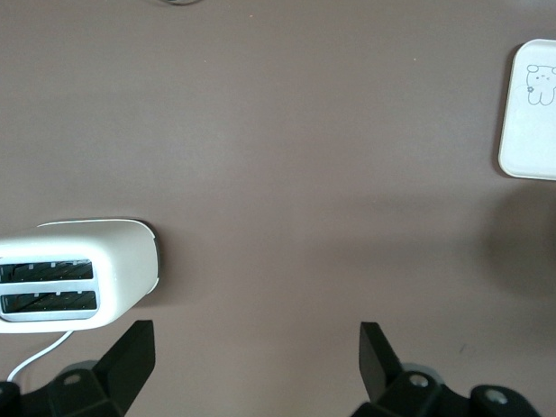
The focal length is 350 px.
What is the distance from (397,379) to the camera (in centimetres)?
11.1

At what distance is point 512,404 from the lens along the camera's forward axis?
0.305 ft

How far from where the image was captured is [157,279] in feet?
1.961

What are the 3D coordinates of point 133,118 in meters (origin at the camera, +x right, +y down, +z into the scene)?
(-0.241, -0.150, 0.583)

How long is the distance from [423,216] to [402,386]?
539mm

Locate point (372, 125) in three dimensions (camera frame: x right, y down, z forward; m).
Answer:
(0.158, -0.138, 0.583)

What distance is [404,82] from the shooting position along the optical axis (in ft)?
1.886

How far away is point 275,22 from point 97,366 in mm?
575

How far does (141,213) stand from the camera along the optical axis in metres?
0.600

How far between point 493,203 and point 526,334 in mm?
250

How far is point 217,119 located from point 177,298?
319mm

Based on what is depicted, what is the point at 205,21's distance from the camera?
0.565 metres

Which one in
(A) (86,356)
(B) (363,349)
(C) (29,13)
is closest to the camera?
(B) (363,349)

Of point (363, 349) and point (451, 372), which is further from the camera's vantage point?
point (451, 372)

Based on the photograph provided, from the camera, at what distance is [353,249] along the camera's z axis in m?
0.605

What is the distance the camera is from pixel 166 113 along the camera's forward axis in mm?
582

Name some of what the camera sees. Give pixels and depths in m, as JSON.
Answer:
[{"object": "tray", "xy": [533, 113], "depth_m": 0.577}]
